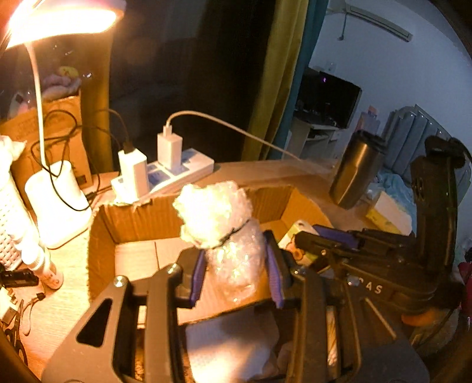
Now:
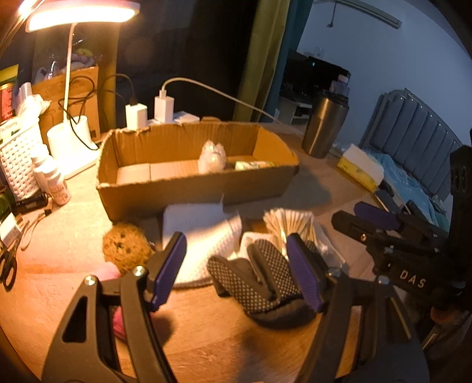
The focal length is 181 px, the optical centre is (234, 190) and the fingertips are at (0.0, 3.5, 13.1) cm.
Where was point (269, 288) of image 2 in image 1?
out of view
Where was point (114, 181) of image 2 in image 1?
[113, 269]
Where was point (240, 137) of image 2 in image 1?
[270, 201]
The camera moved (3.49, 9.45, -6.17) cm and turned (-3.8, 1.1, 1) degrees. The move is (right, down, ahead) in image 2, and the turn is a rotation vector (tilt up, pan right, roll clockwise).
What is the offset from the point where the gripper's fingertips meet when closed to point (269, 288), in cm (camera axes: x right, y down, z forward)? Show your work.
Match in image 1: out of view, so can't triangulate
Depth by eye ~ 14.0 cm
Right of the camera ~ 3.0 cm
Down from the camera ~ 8.6 cm
From the fingertips = (right, down, depth) - fingertips = (3.0, 8.6, 14.0) - (0.0, 3.5, 13.1) = (3.0, 5.1, 0.9) cm
Is that point where the fingertips would close? no
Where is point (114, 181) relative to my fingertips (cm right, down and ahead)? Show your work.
Match in image 1: (113, 269)
Lens distortion: too large to triangulate
Depth by eye ~ 22.0 cm
Right of the camera ~ -17.3 cm
Down from the camera ~ -1.3 cm
From the fingertips = (right, down, depth) - fingertips = (-17.3, -1.3, 22.0) - (0.0, 3.5, 13.1) = (-17.3, -4.8, 8.9) cm
Is that point where the fingertips would close? no
